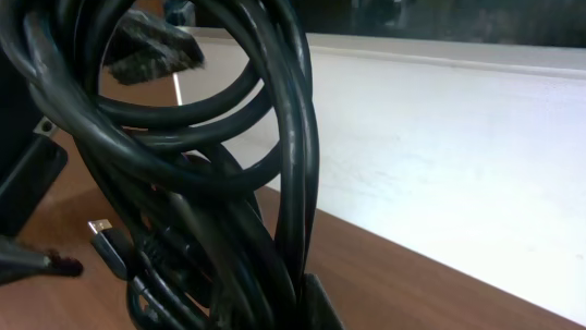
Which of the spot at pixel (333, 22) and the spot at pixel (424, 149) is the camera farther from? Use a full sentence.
Given the spot at pixel (333, 22) and the spot at pixel (424, 149), the farther one from the lens is the spot at pixel (333, 22).

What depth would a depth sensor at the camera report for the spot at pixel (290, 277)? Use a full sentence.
The camera sees the spot at pixel (290, 277) at a depth of 0.086 m.

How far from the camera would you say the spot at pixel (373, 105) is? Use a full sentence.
The spot at pixel (373, 105) lies at roughly 0.658 m from the camera.

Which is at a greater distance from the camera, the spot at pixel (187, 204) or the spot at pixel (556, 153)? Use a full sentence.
Between the spot at pixel (187, 204) and the spot at pixel (556, 153), the one lying at greater depth is the spot at pixel (556, 153).

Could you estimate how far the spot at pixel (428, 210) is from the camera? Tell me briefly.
The spot at pixel (428, 210) sits 0.658 m from the camera.

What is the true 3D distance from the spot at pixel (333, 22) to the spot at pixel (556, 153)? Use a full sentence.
The Euclidean distance from the spot at pixel (333, 22) to the spot at pixel (556, 153) measures 0.463 m.

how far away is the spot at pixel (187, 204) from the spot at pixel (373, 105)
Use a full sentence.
The direct distance between the spot at pixel (373, 105) and the spot at pixel (187, 204) works out to 0.612 m.

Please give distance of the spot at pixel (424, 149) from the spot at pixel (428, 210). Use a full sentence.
The distance of the spot at pixel (424, 149) from the spot at pixel (428, 210) is about 0.119 m.

